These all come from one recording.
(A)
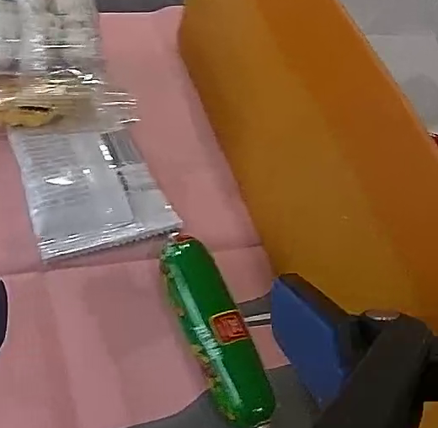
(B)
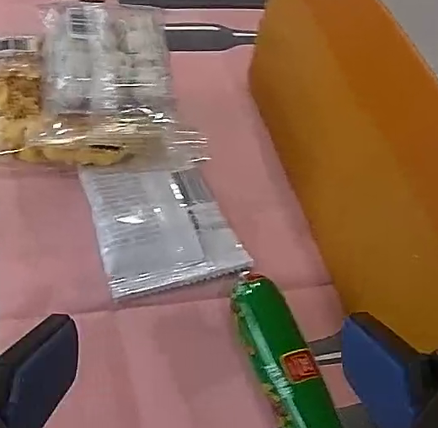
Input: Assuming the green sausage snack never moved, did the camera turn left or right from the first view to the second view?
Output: Left.
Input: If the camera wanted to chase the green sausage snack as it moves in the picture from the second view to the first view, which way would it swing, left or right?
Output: Left.
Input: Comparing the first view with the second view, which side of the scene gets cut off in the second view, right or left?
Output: Right.
